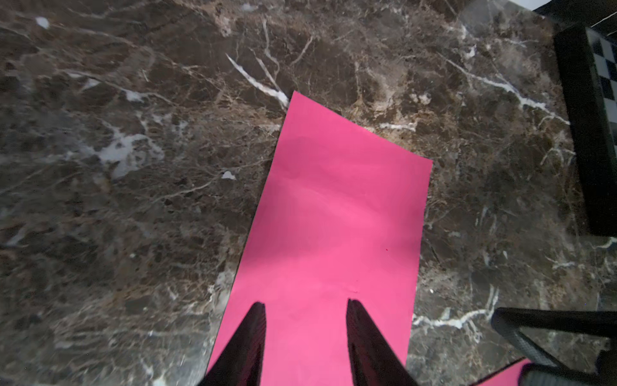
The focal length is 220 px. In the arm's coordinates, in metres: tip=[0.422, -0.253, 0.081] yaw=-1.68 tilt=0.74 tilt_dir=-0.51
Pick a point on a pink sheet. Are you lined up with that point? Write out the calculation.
Pink sheet: at (333, 247)
Spot straight below the gripper: (274, 282)
Gap right in the image ~ 0.046 m
Gap up in the image ~ 0.021 m
Image right, in the arm's axes = (cos(yaw), sin(yaw)) = (cos(-1.68), sin(-1.68)) = (-0.109, -0.994)
Image up, in the arm's axes = (-sin(yaw), cos(yaw)) = (0.994, -0.109)
Move = gap right * image right + gap up * image up = 0.046 * (-0.109, -0.994) + 0.021 * (0.994, -0.109) = (0.016, -0.048) m
New position = tip + move = (0.422, -0.253) + (0.016, -0.048) = (0.438, -0.301) m
Length of the move = sqrt(0.016**2 + (-0.048)**2) = 0.051 m
Lined up (within 0.02 m)? 0.051 >= 0.02, so no
